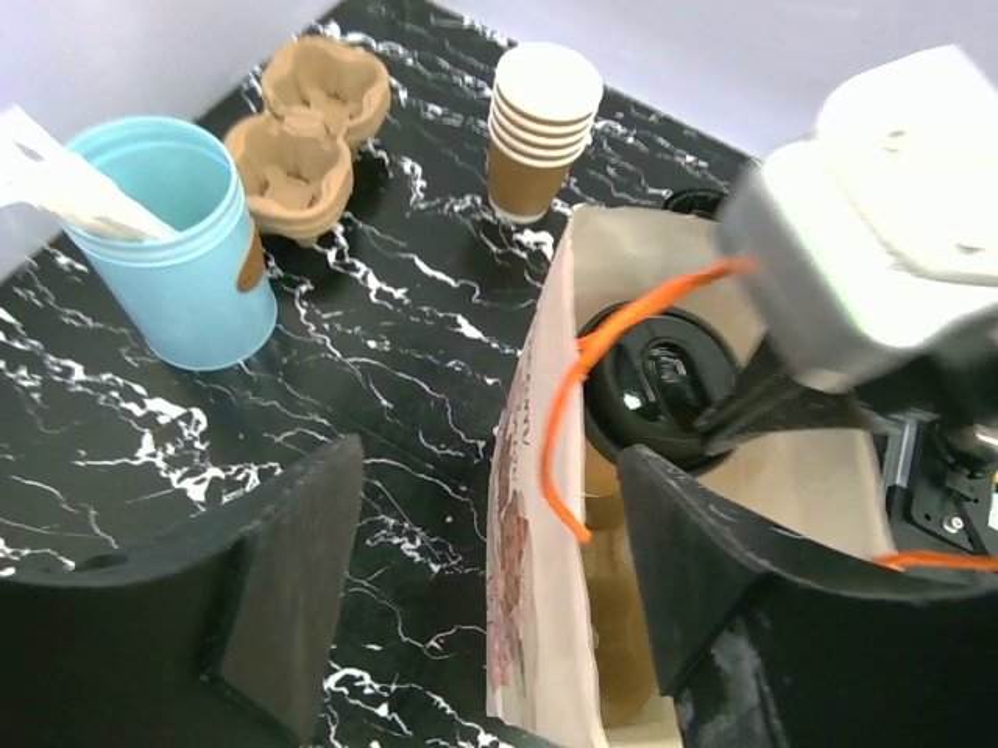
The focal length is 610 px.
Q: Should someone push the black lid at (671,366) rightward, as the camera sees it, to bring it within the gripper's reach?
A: No.
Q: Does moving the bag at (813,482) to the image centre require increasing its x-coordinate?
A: No.
